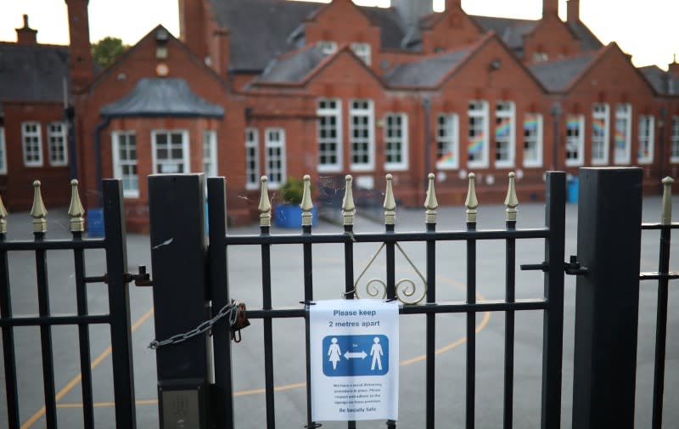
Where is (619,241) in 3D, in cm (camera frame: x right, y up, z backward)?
(147, -14, -307)

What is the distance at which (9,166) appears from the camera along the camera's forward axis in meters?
28.9

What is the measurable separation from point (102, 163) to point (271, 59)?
17.3 m

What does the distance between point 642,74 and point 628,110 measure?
2074 millimetres

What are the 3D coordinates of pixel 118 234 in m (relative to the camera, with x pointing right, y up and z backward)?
(-1.10, -0.10, -2.90)

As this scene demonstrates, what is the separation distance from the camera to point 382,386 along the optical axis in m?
3.01

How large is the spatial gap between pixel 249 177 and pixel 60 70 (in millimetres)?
16524

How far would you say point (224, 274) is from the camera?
9.77 feet

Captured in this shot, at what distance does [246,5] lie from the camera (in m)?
39.0

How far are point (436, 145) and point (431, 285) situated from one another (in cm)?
2622

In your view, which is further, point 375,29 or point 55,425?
point 375,29

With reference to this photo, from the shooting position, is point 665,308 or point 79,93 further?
point 79,93

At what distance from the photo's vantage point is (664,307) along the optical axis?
3299mm

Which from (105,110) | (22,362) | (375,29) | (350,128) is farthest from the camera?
(375,29)

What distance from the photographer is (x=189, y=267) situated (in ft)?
9.43

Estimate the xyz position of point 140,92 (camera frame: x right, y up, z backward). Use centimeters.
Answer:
(-715, 439, -2105)

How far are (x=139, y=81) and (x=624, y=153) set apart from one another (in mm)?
25708

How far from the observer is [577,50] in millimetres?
43844

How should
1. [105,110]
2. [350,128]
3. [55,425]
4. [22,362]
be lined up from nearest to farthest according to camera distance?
[55,425]
[22,362]
[105,110]
[350,128]

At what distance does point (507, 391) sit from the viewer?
3.19 m

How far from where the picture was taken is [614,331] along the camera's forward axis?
3.12 metres

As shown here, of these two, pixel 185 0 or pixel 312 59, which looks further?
pixel 185 0

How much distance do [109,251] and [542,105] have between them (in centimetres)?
3059
